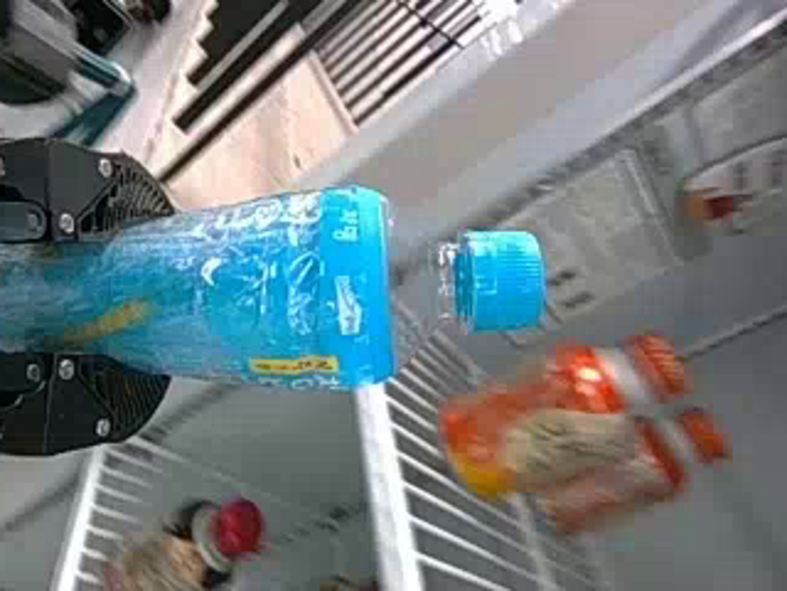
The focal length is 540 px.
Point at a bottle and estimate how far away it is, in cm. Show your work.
Position in the image: (682, 446)
Opposite edges: (559, 528), (708, 419)
Apparent size = √((708 - 559)² + (528 - 419)²) = 185 px
Physical size ≈ 12.4 cm
Depth = focal length · physical size / apparent size = 540 · 12.4 / 185 = 36.2 cm
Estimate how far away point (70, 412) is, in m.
0.136
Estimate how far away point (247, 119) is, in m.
1.911
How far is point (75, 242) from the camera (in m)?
0.141
